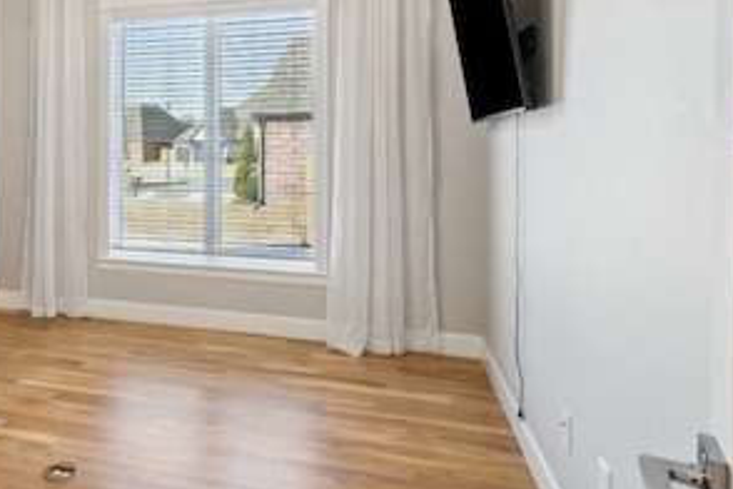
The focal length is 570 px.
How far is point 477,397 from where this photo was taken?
320cm

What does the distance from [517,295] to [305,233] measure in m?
1.48

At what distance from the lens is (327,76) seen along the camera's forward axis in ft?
11.7

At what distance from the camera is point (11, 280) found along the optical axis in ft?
12.6

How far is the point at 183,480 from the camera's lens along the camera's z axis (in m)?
2.17

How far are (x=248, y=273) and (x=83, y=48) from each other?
1936mm

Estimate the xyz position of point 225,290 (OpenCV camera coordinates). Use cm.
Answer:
(-97, 30, 381)

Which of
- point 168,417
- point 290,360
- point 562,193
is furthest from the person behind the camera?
point 290,360

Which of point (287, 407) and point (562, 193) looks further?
point (287, 407)

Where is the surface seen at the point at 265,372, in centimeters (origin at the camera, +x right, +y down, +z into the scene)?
(-59, 68, 322)

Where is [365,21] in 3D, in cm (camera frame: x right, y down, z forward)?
(-3, -134, 337)

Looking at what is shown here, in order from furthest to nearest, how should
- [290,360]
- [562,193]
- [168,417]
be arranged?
[290,360]
[168,417]
[562,193]

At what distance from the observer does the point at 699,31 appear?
1205 mm

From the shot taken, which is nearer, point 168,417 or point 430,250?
point 168,417

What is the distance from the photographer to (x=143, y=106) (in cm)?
373

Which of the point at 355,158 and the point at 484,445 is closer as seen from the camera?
the point at 484,445

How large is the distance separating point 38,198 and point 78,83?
0.86 m

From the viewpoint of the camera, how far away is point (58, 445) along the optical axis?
226 centimetres

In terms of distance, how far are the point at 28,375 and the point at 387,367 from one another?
1962 millimetres

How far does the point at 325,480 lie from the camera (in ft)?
7.62

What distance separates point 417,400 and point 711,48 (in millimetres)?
2246

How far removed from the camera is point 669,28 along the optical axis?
1.32m

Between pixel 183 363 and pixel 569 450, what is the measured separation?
1963 millimetres
